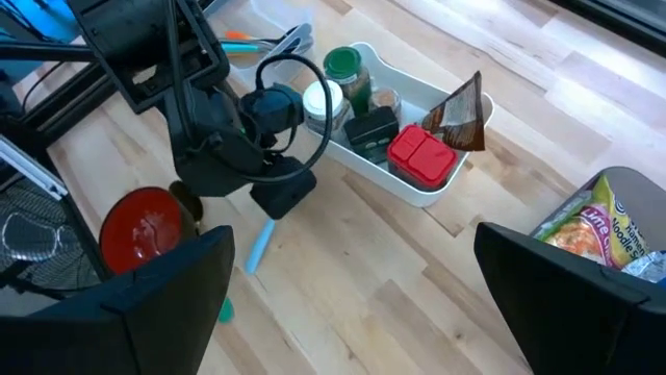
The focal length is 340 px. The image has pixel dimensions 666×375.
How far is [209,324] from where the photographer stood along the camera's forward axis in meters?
0.090

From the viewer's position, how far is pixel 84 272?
3.833ft

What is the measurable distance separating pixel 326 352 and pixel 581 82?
0.467 metres

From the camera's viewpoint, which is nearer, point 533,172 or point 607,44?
point 533,172

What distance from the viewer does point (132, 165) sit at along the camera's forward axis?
52.7cm

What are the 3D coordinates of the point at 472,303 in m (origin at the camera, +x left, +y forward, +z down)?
(-0.158, 0.373, 0.131)

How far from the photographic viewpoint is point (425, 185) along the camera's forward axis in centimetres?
34.9

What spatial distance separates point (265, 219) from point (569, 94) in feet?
1.408

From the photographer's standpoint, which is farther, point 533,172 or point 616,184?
point 533,172

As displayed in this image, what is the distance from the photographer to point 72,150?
1.845ft

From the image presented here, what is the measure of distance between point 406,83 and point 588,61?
0.246m

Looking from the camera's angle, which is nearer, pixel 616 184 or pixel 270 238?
pixel 616 184

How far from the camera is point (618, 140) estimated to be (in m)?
0.403

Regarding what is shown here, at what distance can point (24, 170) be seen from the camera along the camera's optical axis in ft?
1.667

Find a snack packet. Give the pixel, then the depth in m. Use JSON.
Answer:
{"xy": [610, 234], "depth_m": 0.299}

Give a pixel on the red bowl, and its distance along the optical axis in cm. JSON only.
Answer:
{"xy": [146, 226], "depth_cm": 43.8}

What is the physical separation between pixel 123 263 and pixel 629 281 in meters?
0.466

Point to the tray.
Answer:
[410, 198]

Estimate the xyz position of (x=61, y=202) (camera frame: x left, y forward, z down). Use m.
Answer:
(0.424, 0.528, 0.027)

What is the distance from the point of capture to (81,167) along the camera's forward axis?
0.546 metres
